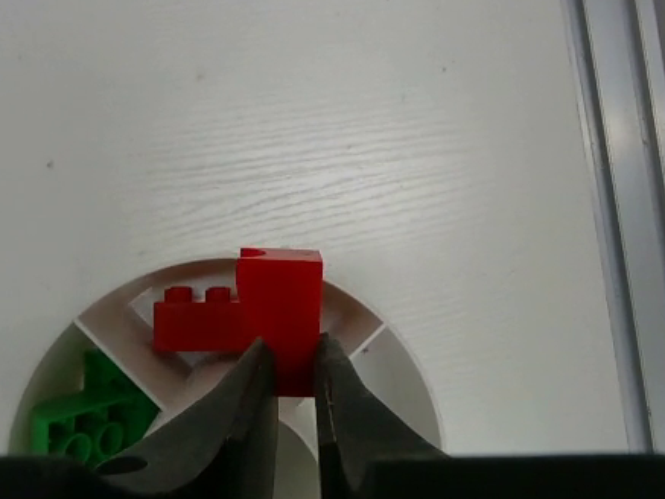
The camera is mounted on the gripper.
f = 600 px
* **farther object (the point at (291,371) | the point at (110,419)):** The point at (110,419).
* **farther object (the point at (160,301) | the point at (469,306)):** The point at (469,306).
* **estimated depth of the point at (40,128):** 283mm.
* **distance from camera to the point at (454,242):** 306mm.
* **camera-to-point at (407,315) distance:** 303mm.
* **dist the point at (291,371) to the point at (469,306):** 185mm.
* **range the point at (407,315) to the point at (110,419):** 150mm.
